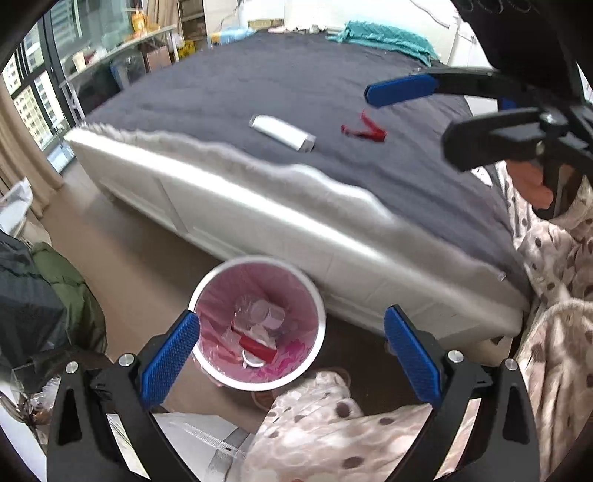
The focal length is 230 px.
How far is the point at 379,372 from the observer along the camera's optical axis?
0.582 meters

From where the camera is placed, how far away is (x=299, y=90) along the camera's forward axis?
46.3cm

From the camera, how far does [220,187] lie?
29.8 centimetres

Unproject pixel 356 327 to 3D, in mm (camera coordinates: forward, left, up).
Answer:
(653, -194, -243)

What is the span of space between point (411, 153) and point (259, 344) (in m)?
0.550

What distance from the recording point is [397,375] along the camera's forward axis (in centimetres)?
57.4

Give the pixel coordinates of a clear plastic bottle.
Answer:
(261,312)

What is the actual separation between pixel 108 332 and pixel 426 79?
1020mm

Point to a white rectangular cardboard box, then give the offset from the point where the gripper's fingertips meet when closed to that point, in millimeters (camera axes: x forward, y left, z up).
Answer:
(284, 132), offset (199, 15, 218)

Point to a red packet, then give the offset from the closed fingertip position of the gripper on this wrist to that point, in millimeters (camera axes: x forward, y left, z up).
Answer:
[258,346], offset (410, 90, -215)

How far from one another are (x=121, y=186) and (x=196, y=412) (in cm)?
84.5

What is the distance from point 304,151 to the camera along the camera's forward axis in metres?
0.319

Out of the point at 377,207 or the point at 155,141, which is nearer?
the point at 377,207

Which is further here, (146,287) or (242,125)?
(146,287)

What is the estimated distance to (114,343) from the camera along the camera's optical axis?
583 millimetres

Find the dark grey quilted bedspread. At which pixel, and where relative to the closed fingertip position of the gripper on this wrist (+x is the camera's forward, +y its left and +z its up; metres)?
(259, 93), offset (0.322, 0.081, 0.409)

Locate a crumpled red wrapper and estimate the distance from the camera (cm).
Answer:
(376, 134), 34.7 cm

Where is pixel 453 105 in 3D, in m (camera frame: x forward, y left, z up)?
(0.562, -0.596, 0.534)

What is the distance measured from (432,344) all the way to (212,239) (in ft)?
1.872

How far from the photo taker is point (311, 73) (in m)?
0.548

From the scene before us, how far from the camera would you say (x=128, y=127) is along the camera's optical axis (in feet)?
1.189

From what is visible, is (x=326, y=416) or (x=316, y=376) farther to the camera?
(x=316, y=376)
